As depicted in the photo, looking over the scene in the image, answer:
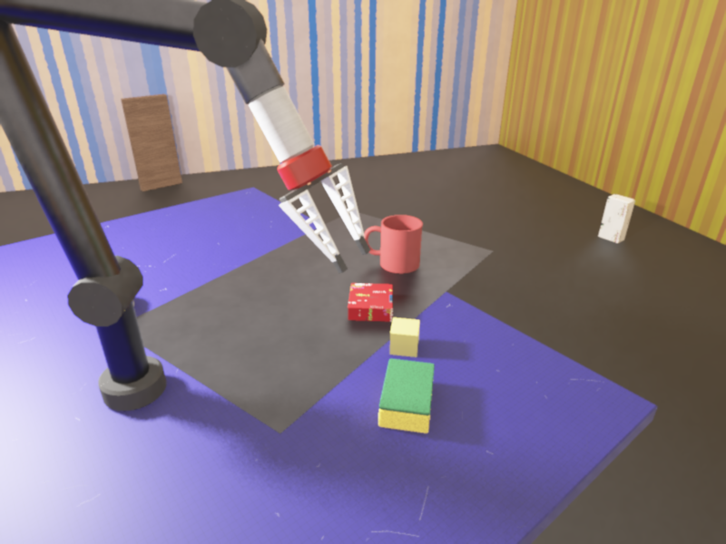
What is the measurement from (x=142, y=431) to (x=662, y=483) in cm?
151.8

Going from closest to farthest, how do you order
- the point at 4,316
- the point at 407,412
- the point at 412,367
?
the point at 407,412
the point at 412,367
the point at 4,316

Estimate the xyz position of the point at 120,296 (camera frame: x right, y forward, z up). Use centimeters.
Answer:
(-28.9, 60.3, -3.0)

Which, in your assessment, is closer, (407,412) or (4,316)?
(407,412)

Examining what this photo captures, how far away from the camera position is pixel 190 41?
51.9 cm

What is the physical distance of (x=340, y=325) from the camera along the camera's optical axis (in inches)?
33.75

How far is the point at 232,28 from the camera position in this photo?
20.00 inches

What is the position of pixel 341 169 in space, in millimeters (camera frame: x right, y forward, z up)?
(-25, 606, 123)

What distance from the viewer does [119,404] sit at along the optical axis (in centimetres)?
67.0

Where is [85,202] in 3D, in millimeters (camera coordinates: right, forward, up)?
(-314, 573, 79)

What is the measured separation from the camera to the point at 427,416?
633 millimetres

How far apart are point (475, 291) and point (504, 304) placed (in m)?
0.162

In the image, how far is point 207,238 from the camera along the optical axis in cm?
116.1

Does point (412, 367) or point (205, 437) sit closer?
point (205, 437)

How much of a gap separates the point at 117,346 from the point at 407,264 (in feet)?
1.810

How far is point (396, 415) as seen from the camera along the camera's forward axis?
64.0cm

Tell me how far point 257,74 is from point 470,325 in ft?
1.738

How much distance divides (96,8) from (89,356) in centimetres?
51.3

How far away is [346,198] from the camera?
60.8cm

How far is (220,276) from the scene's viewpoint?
100.4 centimetres

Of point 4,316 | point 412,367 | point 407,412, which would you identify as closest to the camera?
point 407,412

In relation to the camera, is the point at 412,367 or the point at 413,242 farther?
the point at 413,242

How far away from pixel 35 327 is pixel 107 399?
285 mm
